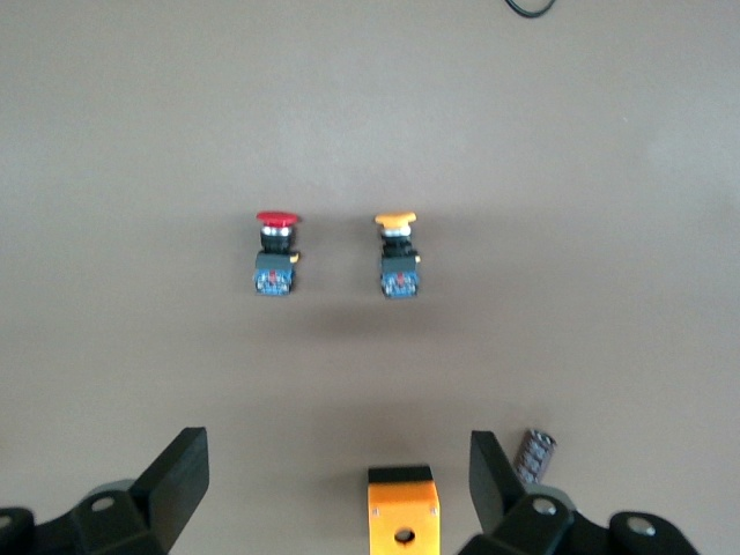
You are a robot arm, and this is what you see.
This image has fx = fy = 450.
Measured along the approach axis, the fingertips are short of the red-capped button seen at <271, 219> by 0.261 metres.
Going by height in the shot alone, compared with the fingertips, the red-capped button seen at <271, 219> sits higher.
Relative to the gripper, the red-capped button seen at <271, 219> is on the left.
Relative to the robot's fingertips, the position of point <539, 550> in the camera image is lower.
